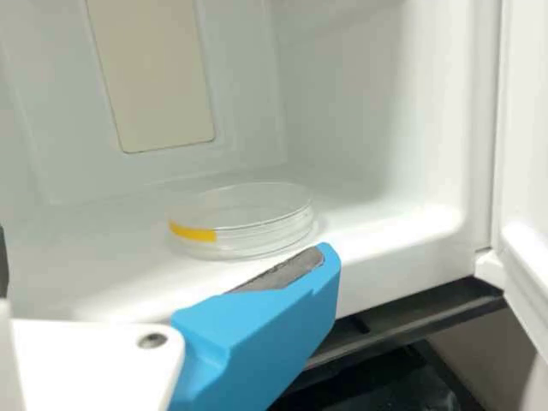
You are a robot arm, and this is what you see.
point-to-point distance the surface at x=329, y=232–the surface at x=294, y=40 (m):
0.233
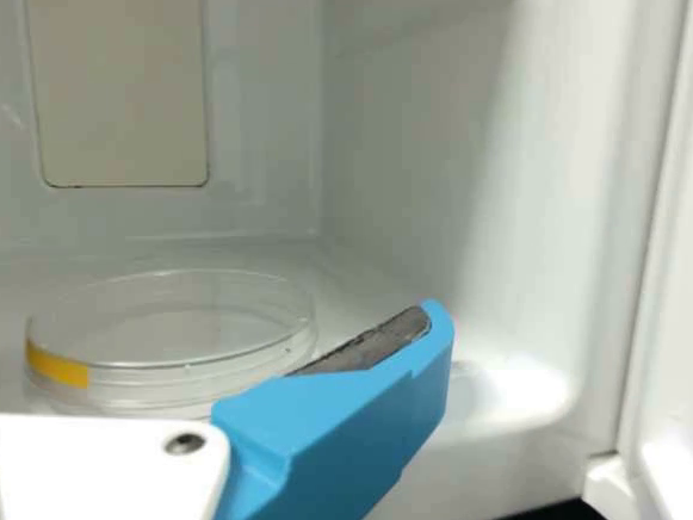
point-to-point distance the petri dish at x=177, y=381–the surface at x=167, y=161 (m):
0.245
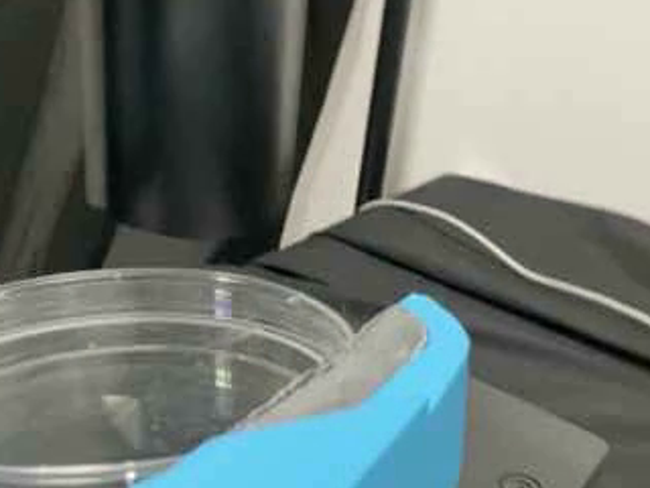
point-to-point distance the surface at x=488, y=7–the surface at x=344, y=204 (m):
0.277
